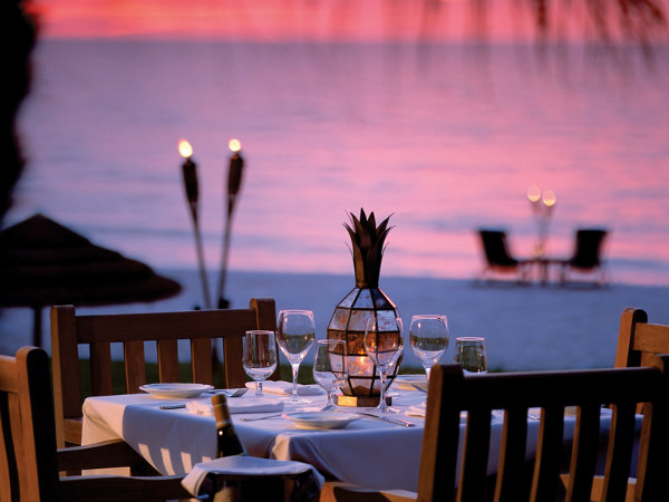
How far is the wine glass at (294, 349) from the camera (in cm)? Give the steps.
Edges: (295, 310), (295, 402)
Physical size ≈ 21.5 cm
Apparent size = 402 − 310 = 92 px
Focal length ≈ 1890 px
Distance = focal length × physical size / apparent size = 1890 × 21.5 / 92 = 441.7 cm
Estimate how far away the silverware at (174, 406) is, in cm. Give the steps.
Edges: (160, 408), (185, 405)
Physical size ≈ 5.9 cm
Apparent size = √((185 − 160)² + (408 − 405)²) = 25 px
Distance = focal length × physical size / apparent size = 1890 × 5.9 / 25 = 446.0 cm
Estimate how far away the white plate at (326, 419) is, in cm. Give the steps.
Edges: (284, 416), (358, 419)
Physical size ≈ 15.8 cm
Apparent size = √((358 − 284)² + (419 − 416)²) = 74 px
Distance = focal length × physical size / apparent size = 1890 × 15.8 / 74 = 403.5 cm
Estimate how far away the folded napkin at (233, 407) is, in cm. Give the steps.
Edges: (186, 407), (284, 405)
Physical size ≈ 22.2 cm
Apparent size = √((284 − 186)² + (407 − 405)²) = 98 px
Distance = focal length × physical size / apparent size = 1890 × 22.2 / 98 = 428.1 cm
